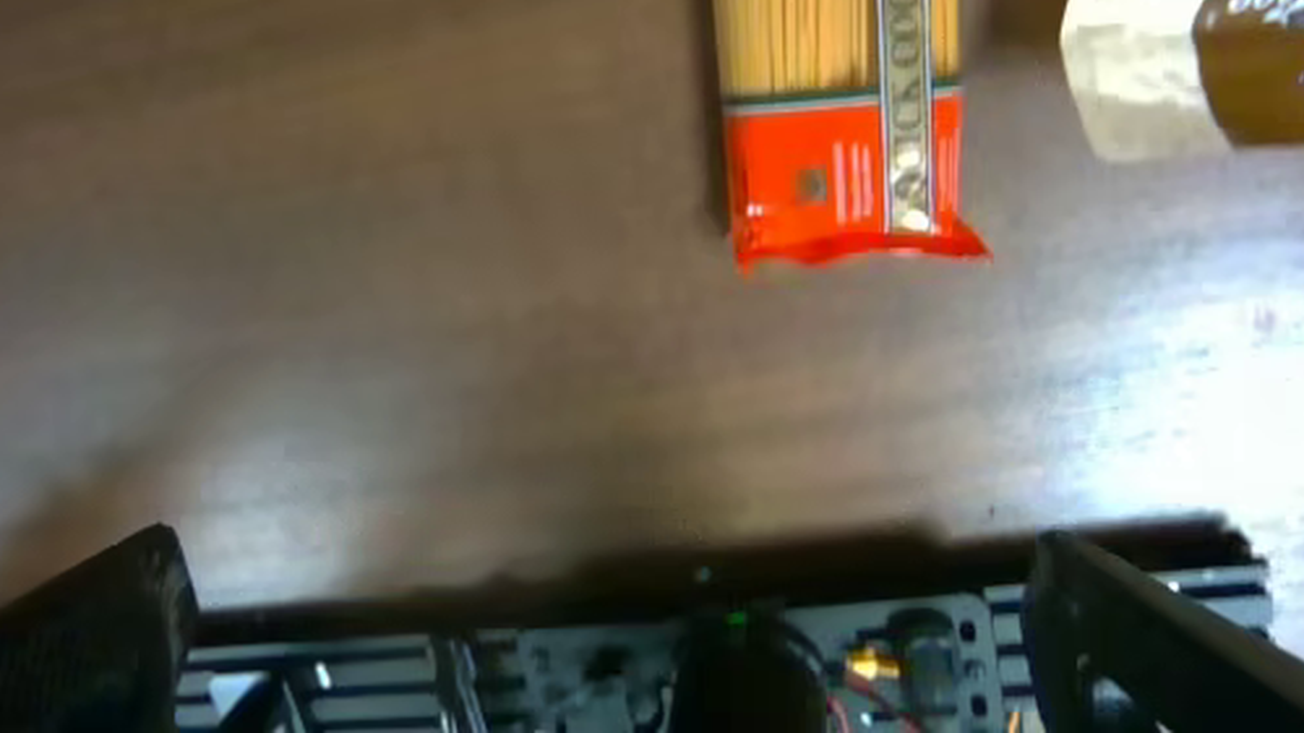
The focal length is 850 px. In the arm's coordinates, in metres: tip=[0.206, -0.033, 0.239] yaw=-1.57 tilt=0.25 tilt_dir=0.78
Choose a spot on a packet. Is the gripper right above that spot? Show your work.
Packet: pixel (1253, 37)
Going straight down, the gripper lands at: (724, 204)
Error right in the image ≈ 0.165 m
Error up in the image ≈ 0.061 m
Image right, in the arm's axes = (cos(yaw), sin(yaw)) = (cos(-1.57), sin(-1.57)) = (0.001, -1.000)
Image up, in the arm's axes = (-sin(yaw), cos(yaw)) = (1.000, 0.001)
Move = error right × image right + error up × image up = 0.165 × (0.001, -1.000) + 0.061 × (1.000, 0.001) = (0.061, -0.165) m
New position = tip + move = (0.206, -0.033) + (0.061, -0.165) = (0.267, -0.198) m
Length of the move = √(0.061² + (-0.165)²) = 0.176 m
Lined up (within 0.02 m)? 0.176 ≥ 0.02, so no
